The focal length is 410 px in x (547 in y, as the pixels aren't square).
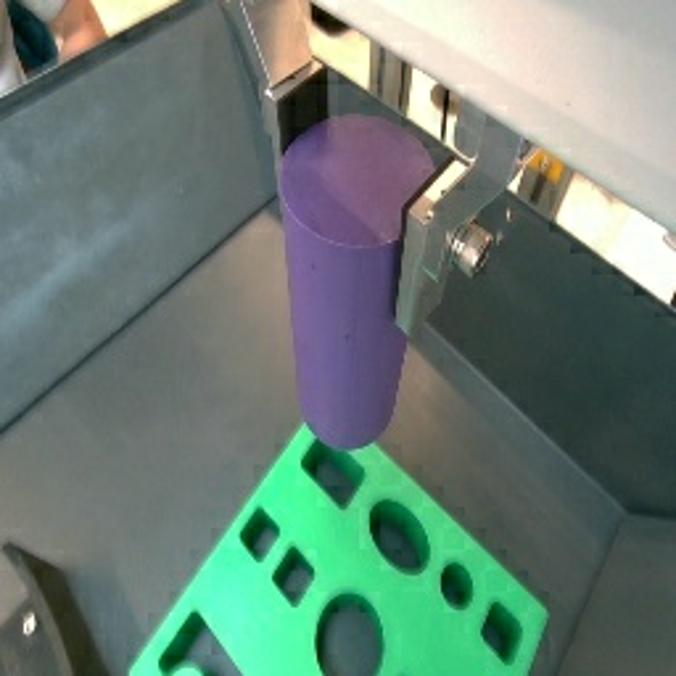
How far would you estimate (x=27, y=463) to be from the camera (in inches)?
16.39

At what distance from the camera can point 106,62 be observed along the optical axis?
16.14 inches

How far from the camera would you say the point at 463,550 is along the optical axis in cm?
33.4

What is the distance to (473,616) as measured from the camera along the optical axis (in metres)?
0.31

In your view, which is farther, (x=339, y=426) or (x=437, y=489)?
(x=437, y=489)

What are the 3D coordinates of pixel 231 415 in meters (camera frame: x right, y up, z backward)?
(-0.106, -0.063, -0.440)

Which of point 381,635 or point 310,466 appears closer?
point 381,635

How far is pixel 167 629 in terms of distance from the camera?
1.017 ft

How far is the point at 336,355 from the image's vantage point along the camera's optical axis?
14.4cm

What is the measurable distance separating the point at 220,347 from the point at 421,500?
26.0 cm

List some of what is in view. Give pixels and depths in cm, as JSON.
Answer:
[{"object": "block", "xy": [278, 595], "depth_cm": 32.0}]

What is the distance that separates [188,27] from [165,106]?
70mm

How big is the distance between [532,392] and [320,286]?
1.185 feet

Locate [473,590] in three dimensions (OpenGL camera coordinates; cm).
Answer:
(11.3, -14.9, -32.2)

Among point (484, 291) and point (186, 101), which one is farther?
point (186, 101)

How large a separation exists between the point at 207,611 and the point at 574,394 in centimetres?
34.9

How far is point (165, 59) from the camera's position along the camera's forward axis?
446 mm

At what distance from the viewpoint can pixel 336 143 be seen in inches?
5.25
